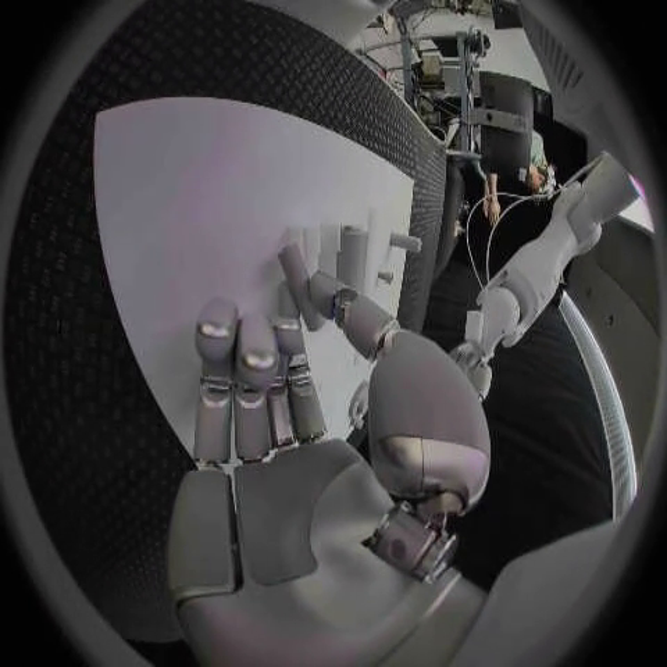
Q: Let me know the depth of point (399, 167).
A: 23 centimetres.
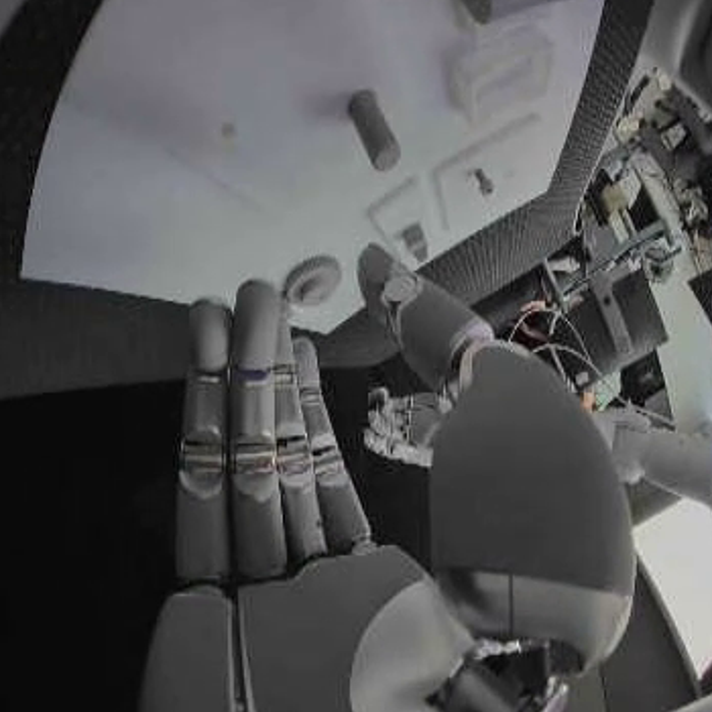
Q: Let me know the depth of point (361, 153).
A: 18 centimetres.
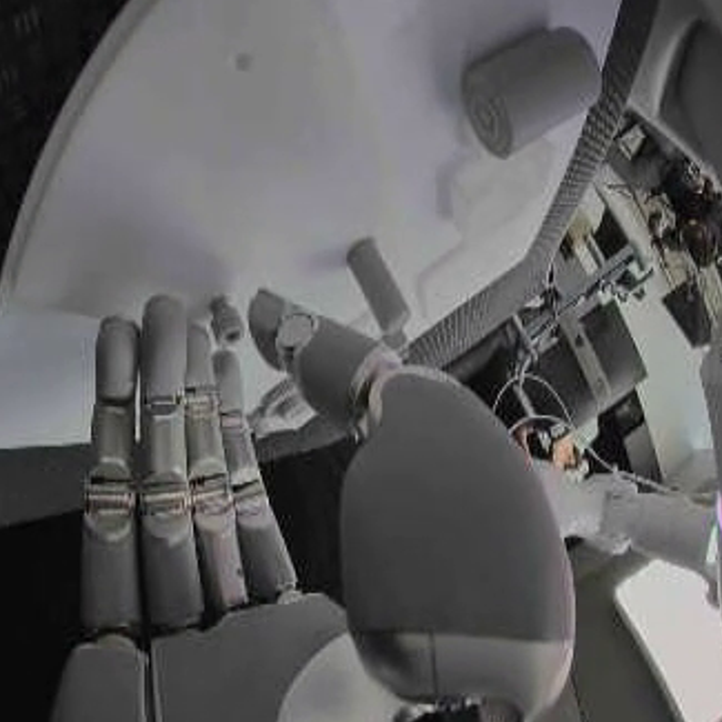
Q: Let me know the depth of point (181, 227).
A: 8 centimetres.
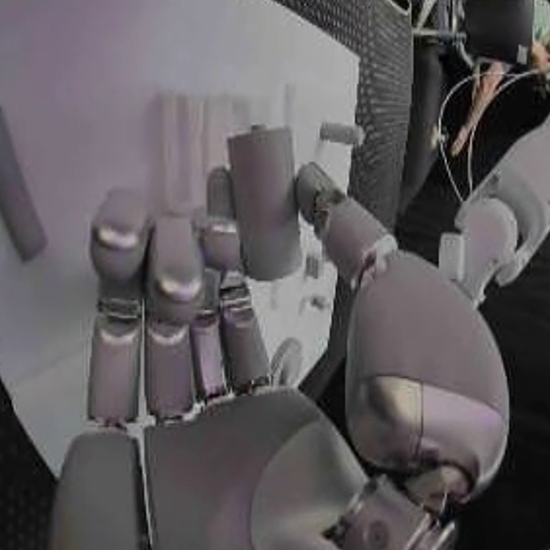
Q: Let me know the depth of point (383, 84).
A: 38 centimetres.
